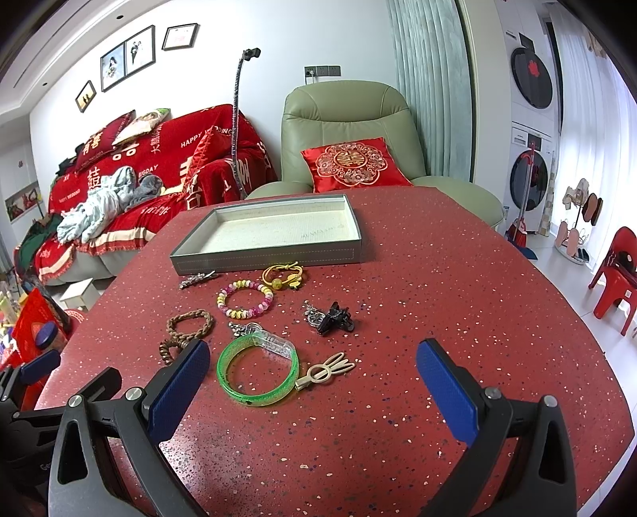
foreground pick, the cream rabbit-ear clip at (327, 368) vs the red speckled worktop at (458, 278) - the cream rabbit-ear clip
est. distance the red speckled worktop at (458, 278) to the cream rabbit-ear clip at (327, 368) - 21.5 cm
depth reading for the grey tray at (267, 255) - 33.1 cm
